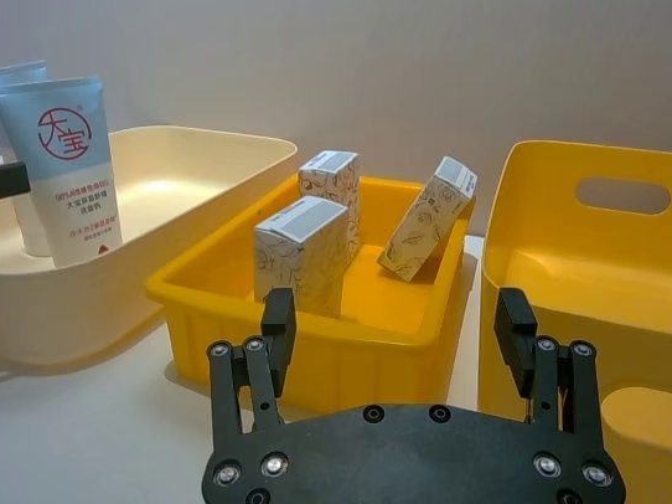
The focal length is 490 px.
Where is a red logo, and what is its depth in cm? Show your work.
Location: (65, 137)
Endpoints: (65, 108), (65, 159)
Size in pixels = 159 − 108 = 51 px
True size ≈ 3.8 cm
Distance = focal length × true size / size in pixels = 490 × 3.8 / 51 = 36.5 cm
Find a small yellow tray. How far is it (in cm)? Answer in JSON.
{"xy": [387, 351], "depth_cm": 24.5}
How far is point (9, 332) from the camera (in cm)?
30.6
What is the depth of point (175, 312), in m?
0.291
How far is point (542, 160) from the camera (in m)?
0.452
